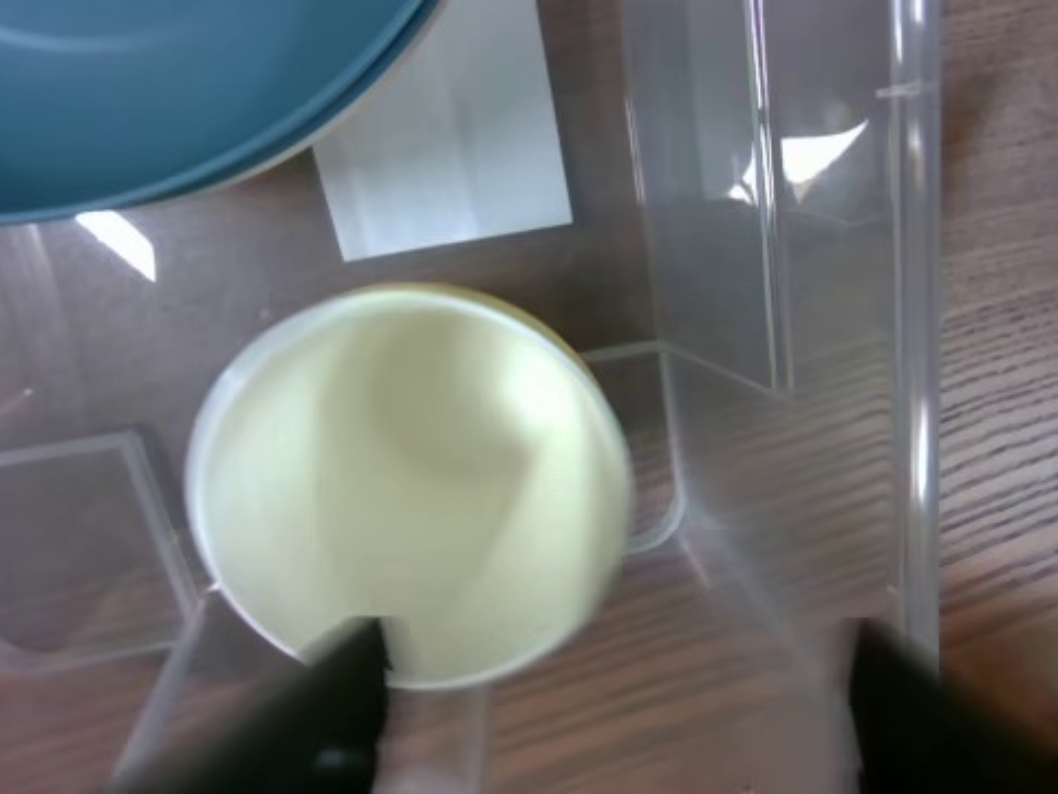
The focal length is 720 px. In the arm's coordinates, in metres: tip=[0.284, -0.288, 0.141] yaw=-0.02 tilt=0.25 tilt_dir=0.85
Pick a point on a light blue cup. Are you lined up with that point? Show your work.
Light blue cup: pixel (100, 100)
Going straight down, the gripper lands at: (547, 381)
Gap right in the image ~ -0.108 m
Gap up in the image ~ 0.081 m
Image right, in the arm's axes = (cos(yaw), sin(yaw)) = (cos(-0.02), sin(-0.02)) = (1.000, -0.020)
Image up, in the arm's axes = (-sin(yaw), cos(yaw)) = (0.020, 1.000)
Move = gap right * image right + gap up * image up = -0.108 * (1.000, -0.020) + 0.081 * (0.020, 1.000) = (-0.106, 0.083) m
Goal = tip + move = (0.284, -0.288) + (-0.106, 0.083) = (0.178, -0.205) m
Distance to move = sqrt((-0.106)**2 + 0.083**2) = 0.135 m
Lined up (within 0.02 m)? 0.135 >= 0.02, so no
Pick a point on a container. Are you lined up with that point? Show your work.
Container: pixel (737, 276)
Going straight down, the gripper lands at: (547, 381)
Gap right in the image ~ 0.063 m
Gap up in the image ~ 0.034 m
Image right, in the arm's axes = (cos(yaw), sin(yaw)) = (cos(-0.02), sin(-0.02)) = (1.000, -0.020)
Image up, in the arm's axes = (-sin(yaw), cos(yaw)) = (0.020, 1.000)
Move = gap right * image right + gap up * image up = 0.063 * (1.000, -0.020) + 0.034 * (0.020, 1.000) = (0.064, 0.033) m
Goal = tip + move = (0.284, -0.288) + (0.064, 0.033) = (0.348, -0.255) m
Distance to move = sqrt(0.064**2 + 0.033**2) = 0.072 m
Lined up (within 0.02 m)? 0.072 >= 0.02, so no
